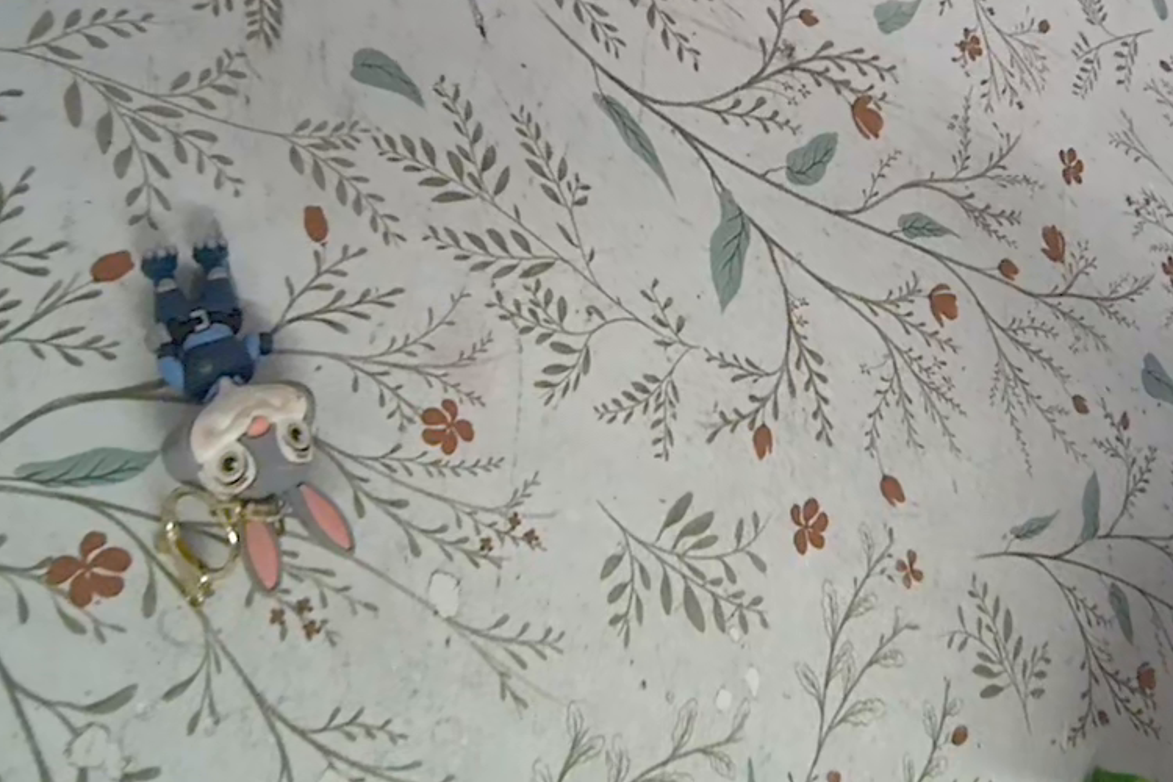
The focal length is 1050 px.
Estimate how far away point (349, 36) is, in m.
0.31
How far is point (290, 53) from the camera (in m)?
0.30
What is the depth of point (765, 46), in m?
0.40
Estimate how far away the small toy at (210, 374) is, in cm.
26.0
